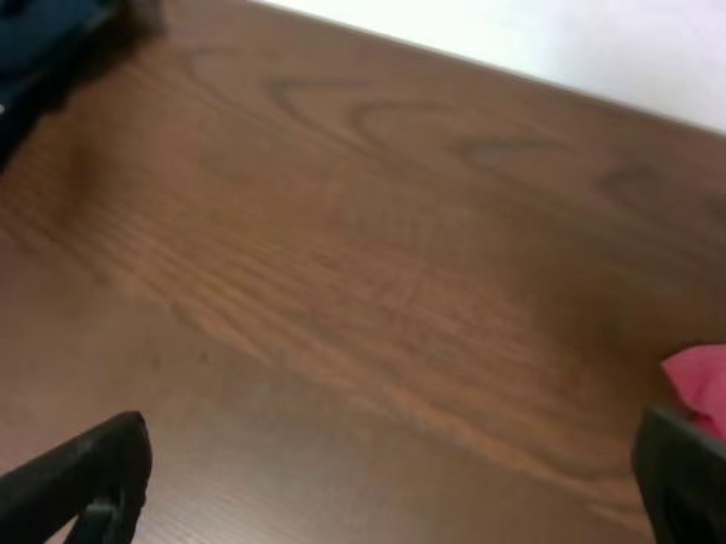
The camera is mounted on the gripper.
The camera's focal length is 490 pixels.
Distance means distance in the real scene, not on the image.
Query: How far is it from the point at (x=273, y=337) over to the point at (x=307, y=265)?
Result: 6.7 cm
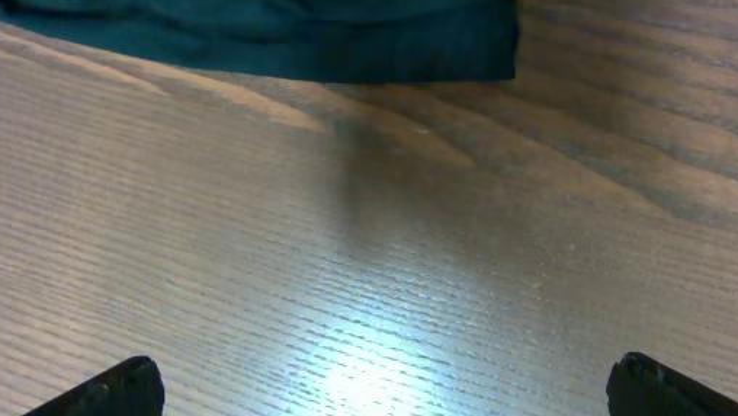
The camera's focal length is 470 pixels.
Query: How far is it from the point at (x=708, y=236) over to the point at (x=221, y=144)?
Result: 20.0 cm
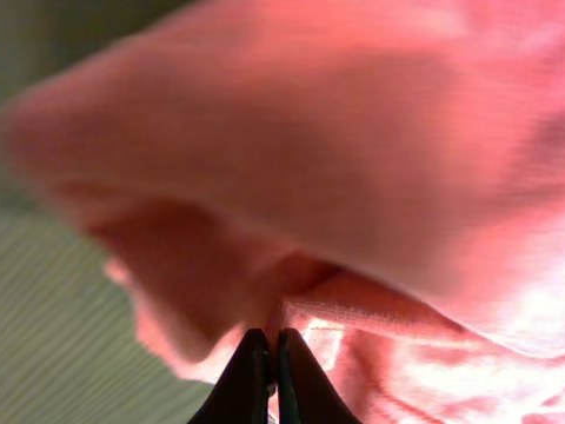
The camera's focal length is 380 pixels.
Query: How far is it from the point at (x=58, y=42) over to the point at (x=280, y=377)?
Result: 11.5 cm
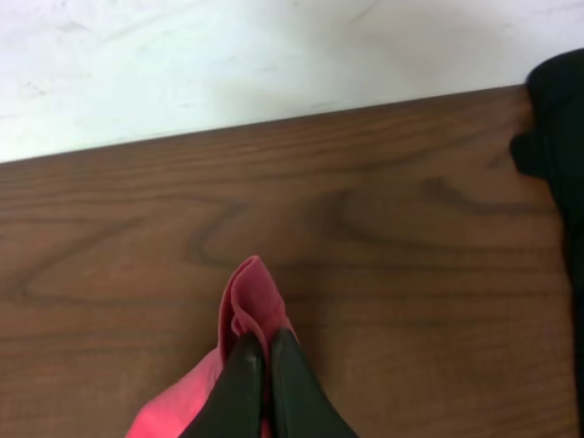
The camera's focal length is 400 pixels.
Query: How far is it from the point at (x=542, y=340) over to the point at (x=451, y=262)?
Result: 6.4 cm
